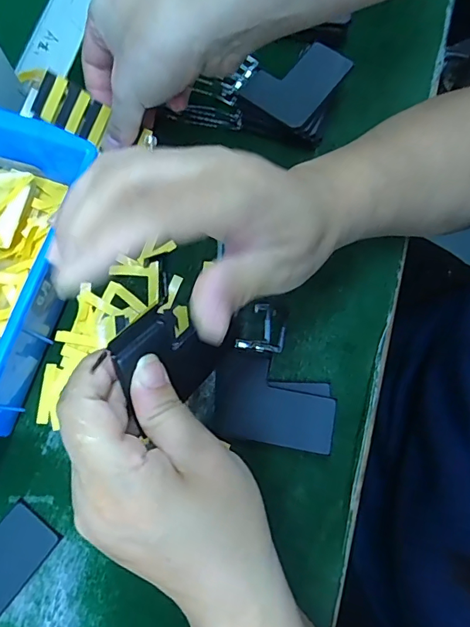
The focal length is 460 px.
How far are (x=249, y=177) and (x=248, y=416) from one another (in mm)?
170

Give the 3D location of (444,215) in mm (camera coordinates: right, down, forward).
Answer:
(135, -63, 295)

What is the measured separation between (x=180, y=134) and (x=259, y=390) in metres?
0.22

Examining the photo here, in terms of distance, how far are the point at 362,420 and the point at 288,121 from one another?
0.716 ft

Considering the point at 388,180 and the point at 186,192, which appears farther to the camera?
the point at 388,180

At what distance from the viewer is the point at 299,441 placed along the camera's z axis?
11.35 inches

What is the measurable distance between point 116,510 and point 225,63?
0.815 ft

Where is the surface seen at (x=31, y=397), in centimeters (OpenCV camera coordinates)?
(-13.6, 5.6, 30.4)

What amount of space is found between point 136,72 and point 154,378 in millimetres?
186

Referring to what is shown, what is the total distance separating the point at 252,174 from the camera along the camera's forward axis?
6.84 inches

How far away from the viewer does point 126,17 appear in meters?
0.26

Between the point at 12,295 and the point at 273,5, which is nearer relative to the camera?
the point at 273,5

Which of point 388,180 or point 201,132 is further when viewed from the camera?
point 201,132

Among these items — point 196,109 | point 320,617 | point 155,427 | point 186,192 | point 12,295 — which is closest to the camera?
point 186,192

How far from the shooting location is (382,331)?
0.32 meters

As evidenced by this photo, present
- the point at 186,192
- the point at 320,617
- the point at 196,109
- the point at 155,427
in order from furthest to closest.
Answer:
the point at 196,109, the point at 320,617, the point at 155,427, the point at 186,192

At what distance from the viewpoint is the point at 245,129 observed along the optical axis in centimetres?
35.7

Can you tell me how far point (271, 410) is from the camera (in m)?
0.30

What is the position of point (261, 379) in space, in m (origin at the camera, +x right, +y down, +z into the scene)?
(0.018, 0.044, 0.302)

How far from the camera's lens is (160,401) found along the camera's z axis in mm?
193

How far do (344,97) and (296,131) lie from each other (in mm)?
73

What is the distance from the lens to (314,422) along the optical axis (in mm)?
292

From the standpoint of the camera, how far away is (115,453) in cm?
16.6
